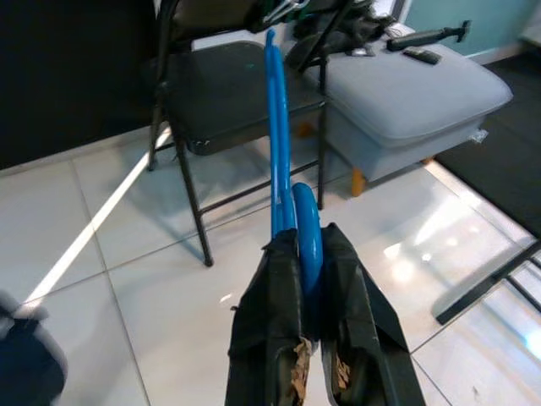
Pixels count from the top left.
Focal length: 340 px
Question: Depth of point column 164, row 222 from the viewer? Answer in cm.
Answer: 100.9 cm or so.

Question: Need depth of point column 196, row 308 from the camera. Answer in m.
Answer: It's 0.849 m away.

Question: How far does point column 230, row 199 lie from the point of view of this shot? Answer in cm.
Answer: About 87.3 cm from the camera.

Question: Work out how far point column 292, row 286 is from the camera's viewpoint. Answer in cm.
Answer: About 7.2 cm.

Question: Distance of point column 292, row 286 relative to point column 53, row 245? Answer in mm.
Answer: Approximately 1048 mm.

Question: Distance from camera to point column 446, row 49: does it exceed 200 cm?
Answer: no

